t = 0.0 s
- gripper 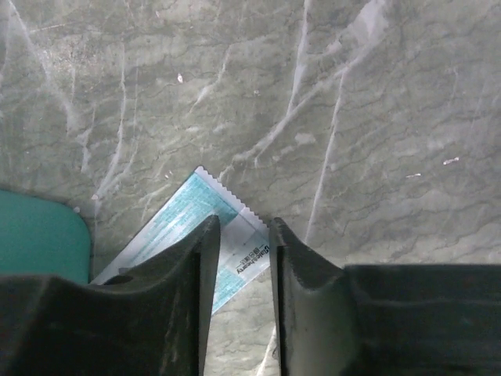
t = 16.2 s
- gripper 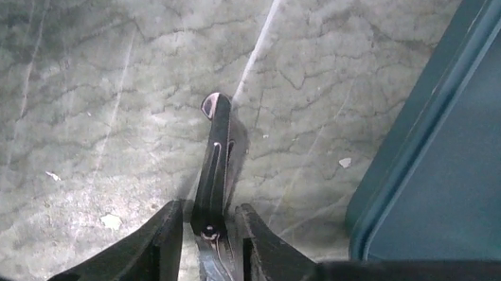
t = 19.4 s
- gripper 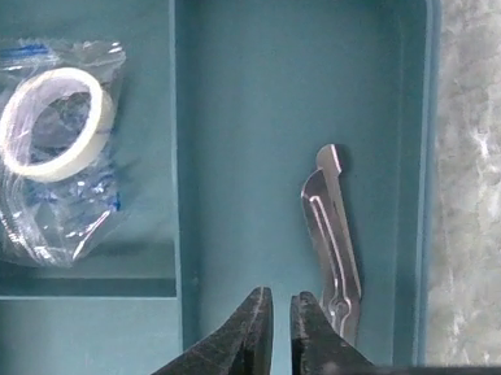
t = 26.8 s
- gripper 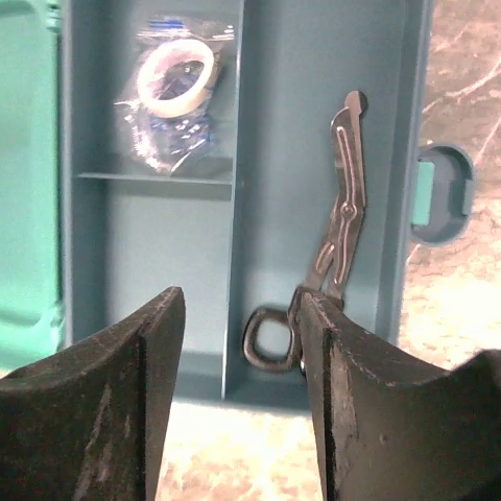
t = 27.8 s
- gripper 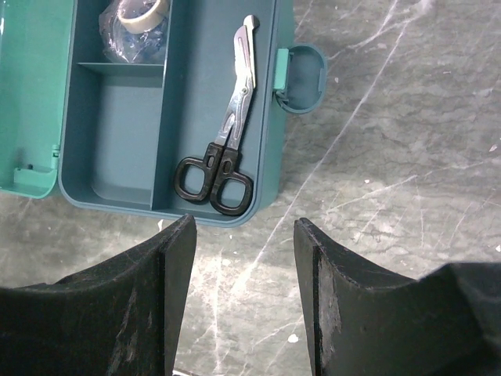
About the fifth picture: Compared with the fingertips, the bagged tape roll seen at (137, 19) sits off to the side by 8.5 cm to the left.
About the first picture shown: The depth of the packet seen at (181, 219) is 15.4 cm.
